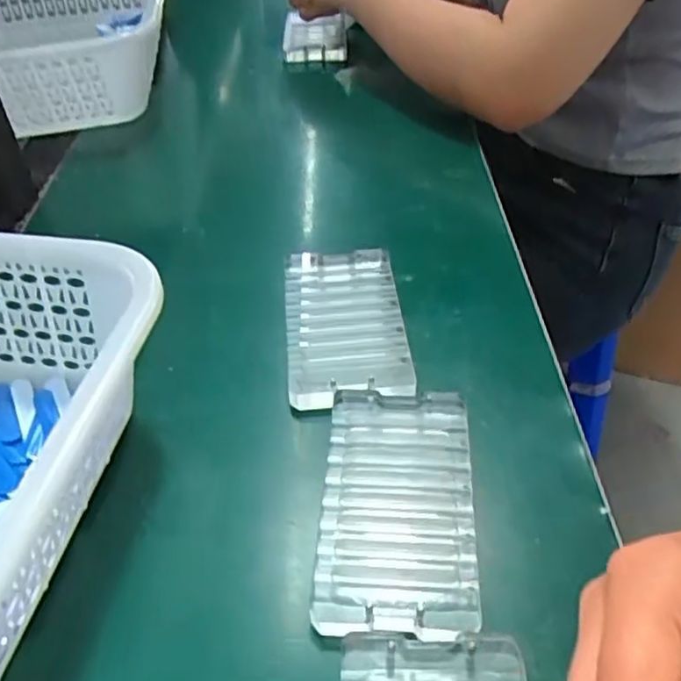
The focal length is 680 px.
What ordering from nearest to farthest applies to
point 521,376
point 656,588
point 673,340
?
point 656,588, point 521,376, point 673,340

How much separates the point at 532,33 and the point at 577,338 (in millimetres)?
386

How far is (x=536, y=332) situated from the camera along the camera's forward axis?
413mm

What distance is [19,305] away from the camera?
35.4 centimetres

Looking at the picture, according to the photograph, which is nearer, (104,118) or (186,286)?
(186,286)

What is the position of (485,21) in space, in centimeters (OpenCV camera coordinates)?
(11.9, -26.1, 55.1)

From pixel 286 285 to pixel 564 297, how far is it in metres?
0.444

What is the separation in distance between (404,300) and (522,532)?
0.163 metres

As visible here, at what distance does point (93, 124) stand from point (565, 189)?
19.30 inches

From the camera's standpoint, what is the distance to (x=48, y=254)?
1.098 ft

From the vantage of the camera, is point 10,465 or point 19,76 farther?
point 19,76

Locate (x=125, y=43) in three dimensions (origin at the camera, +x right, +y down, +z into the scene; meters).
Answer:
(-0.178, -0.246, 0.559)

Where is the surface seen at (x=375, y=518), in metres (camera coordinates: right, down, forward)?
(0.015, 0.078, 0.300)

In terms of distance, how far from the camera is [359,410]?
1.149 ft

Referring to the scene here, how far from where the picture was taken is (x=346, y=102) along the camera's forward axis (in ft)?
2.240

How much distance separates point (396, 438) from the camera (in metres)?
0.334

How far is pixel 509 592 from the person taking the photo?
0.919 ft

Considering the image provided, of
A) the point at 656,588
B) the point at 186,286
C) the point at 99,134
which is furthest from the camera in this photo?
the point at 99,134

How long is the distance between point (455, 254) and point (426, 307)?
0.072 m

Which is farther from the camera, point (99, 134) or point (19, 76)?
point (99, 134)

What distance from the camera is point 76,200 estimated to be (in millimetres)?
563

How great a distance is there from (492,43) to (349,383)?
350 millimetres

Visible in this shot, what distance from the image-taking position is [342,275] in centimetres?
42.8
